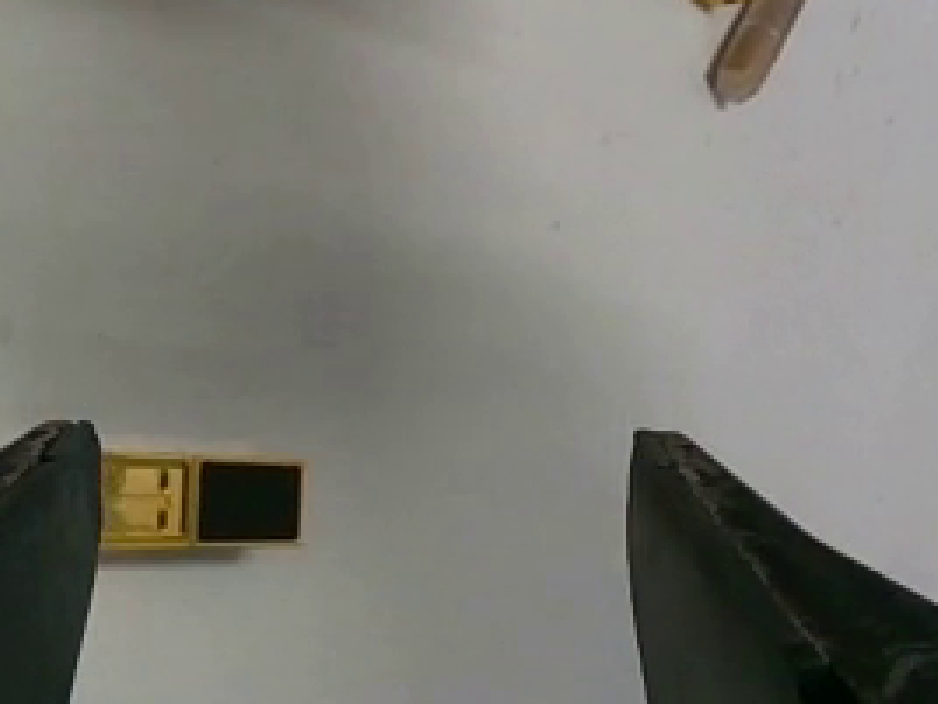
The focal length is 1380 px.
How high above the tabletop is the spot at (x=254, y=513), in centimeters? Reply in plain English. It's 2.2 centimeters up.
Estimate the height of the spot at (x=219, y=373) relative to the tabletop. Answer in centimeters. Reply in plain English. It's 0.0 centimeters up.
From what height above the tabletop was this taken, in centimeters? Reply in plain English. The camera is at 27.9 centimeters.
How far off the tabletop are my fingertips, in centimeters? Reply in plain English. The tips are 17.5 centimeters up.
